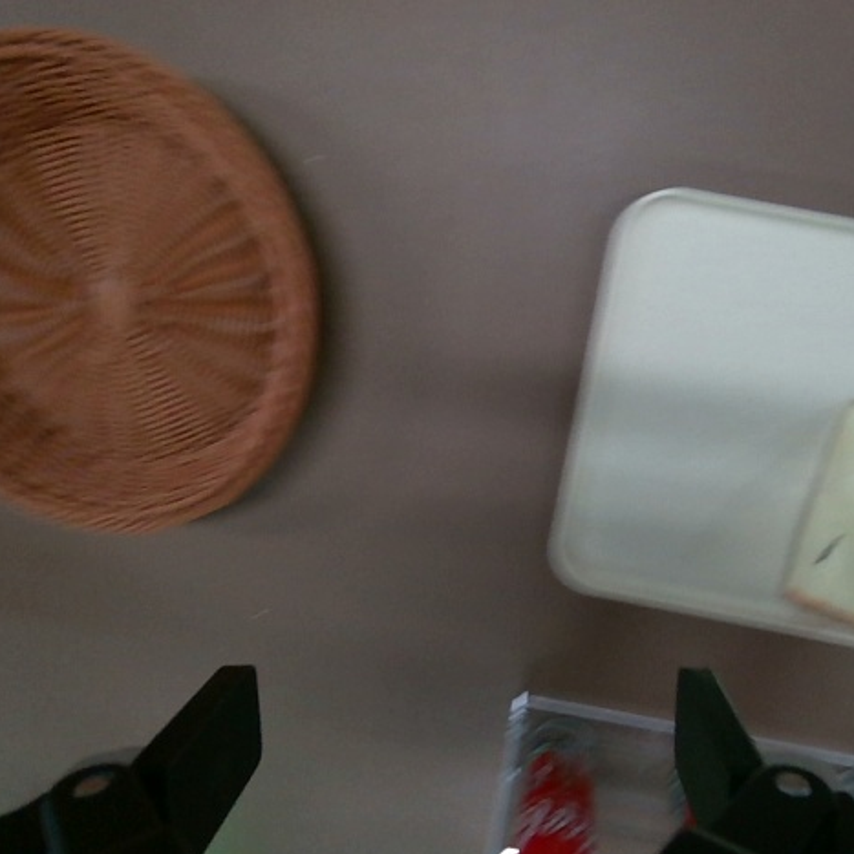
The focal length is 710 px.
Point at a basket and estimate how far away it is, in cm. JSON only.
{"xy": [128, 297], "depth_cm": 46.1}
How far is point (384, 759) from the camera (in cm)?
56.7
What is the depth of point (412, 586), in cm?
51.7
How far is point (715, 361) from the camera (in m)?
0.445
